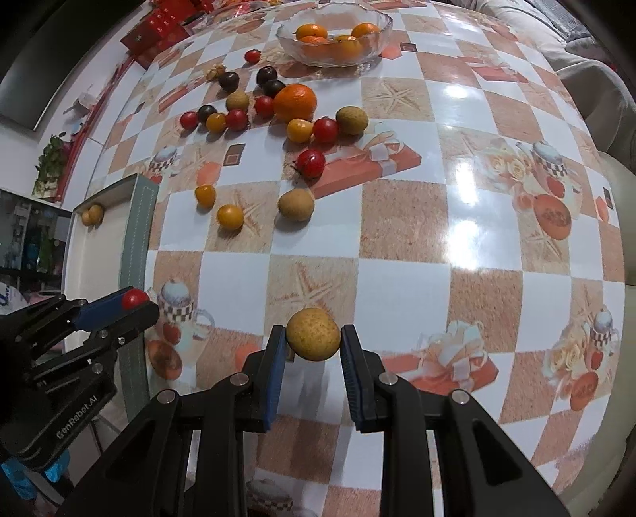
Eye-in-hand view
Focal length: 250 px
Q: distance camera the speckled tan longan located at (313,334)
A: 110 mm
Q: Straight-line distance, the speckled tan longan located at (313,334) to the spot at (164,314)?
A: 175 mm
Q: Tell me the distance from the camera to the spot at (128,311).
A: 124 mm
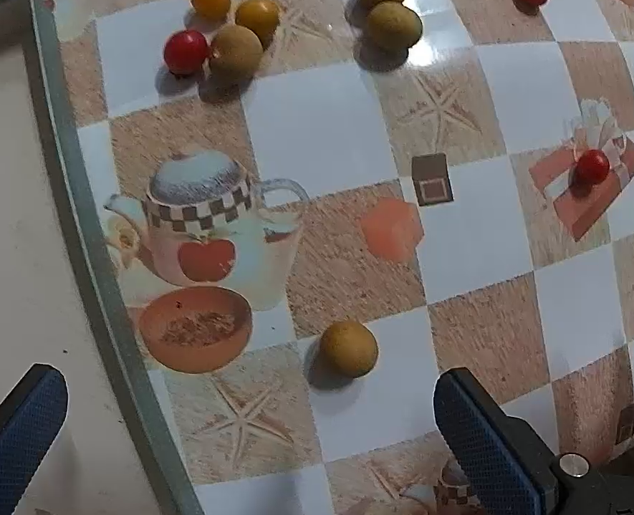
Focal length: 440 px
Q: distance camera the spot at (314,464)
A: 204 mm
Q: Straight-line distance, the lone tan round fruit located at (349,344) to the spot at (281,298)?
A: 40 mm
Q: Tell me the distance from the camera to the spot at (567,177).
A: 226 mm
